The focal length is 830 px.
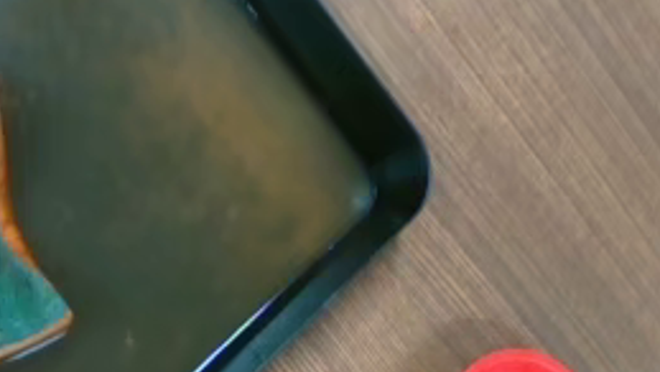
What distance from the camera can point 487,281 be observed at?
1.263ft

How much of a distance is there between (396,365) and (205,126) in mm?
129

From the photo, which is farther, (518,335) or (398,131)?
(518,335)

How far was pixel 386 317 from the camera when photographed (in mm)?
359

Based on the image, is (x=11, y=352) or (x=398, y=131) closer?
(x=11, y=352)

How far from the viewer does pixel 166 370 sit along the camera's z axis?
31.2 centimetres

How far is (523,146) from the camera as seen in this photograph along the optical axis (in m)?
0.41

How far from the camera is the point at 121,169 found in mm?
321

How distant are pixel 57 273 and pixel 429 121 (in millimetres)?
177

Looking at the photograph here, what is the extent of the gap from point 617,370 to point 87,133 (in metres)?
0.28

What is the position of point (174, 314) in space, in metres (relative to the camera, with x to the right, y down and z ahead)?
(-0.058, 0.049, 0.317)

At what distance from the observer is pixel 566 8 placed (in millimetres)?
438

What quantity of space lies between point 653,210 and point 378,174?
0.18 meters

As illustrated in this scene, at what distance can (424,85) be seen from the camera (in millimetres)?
391

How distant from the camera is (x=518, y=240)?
1.304 ft

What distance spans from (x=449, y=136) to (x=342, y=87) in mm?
70

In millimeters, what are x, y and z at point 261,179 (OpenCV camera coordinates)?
(-27, -2, 343)

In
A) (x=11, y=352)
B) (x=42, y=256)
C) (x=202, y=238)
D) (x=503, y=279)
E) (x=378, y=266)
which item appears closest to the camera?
(x=11, y=352)

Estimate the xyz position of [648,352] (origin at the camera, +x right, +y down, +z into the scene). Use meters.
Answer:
(0.170, 0.088, 0.420)

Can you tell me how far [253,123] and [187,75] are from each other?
31 mm

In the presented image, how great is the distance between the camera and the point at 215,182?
0.33 m

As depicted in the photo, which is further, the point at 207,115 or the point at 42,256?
the point at 207,115

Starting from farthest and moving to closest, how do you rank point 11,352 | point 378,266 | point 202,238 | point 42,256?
1. point 378,266
2. point 202,238
3. point 42,256
4. point 11,352
